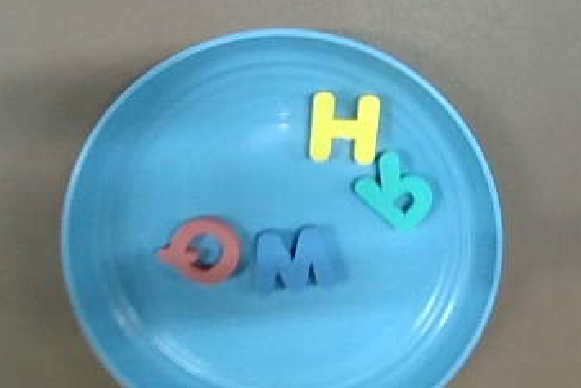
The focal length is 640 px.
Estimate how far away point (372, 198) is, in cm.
29.3
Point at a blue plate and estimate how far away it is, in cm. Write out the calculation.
Location: (259, 364)
Edge pixels: (63, 240), (501, 240)
Size in pixels = 501 − 63 = 438 px
Real size ≈ 19.7 cm
Depth = focal length × real size / size in pixels = 640 × 19.7 / 438 = 28.8 cm
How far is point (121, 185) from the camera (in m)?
0.29
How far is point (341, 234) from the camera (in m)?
0.31
